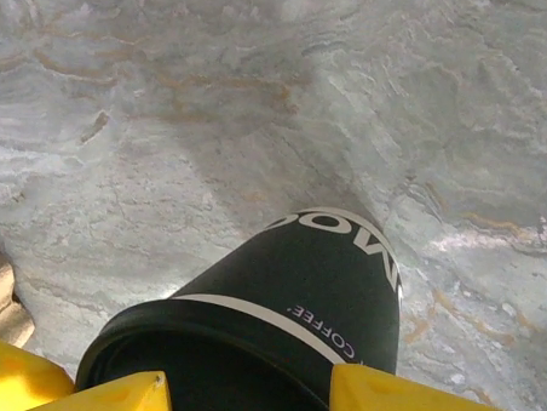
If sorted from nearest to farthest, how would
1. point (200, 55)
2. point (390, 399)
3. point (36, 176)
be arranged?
1. point (390, 399)
2. point (200, 55)
3. point (36, 176)

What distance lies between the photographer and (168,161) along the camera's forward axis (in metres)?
0.226

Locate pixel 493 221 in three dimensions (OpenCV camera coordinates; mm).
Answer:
(82, 6, 181)

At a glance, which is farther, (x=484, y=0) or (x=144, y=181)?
(x=144, y=181)

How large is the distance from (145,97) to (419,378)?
180 millimetres

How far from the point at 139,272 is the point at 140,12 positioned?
5.29 inches

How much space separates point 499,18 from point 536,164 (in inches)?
2.01

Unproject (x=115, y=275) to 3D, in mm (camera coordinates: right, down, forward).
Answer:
(-91, 41, 268)

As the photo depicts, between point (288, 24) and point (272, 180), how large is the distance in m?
0.064

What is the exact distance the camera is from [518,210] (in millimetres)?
176

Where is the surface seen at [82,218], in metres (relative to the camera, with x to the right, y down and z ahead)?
(-0.108, 0.008, 0.262)

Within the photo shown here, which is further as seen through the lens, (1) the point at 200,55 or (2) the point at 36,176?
(2) the point at 36,176

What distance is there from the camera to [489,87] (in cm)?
16.6

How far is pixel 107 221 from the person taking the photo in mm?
255

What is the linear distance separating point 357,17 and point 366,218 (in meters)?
0.078

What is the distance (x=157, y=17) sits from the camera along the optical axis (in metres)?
0.202

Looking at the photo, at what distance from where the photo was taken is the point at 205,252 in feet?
0.778

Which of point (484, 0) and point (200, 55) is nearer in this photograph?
point (484, 0)

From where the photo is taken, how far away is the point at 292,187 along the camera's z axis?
0.207 m

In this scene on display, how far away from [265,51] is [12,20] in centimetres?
13.9

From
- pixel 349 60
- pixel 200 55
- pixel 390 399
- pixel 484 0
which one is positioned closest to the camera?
pixel 390 399

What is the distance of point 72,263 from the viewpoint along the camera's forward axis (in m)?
0.278

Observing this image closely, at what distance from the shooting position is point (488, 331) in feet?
0.646
